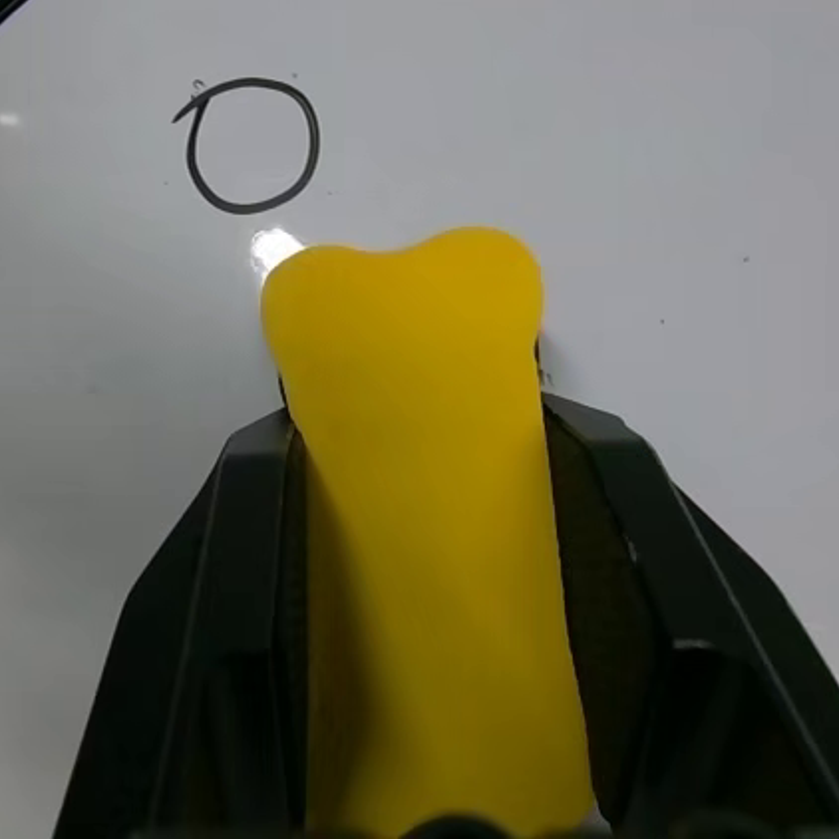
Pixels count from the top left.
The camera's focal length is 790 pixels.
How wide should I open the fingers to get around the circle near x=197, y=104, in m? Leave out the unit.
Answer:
0.023
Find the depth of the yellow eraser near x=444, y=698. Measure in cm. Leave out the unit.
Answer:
8.2
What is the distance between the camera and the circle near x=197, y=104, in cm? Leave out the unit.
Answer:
14.0
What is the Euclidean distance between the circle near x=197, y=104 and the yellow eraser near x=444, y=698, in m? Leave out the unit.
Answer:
0.106
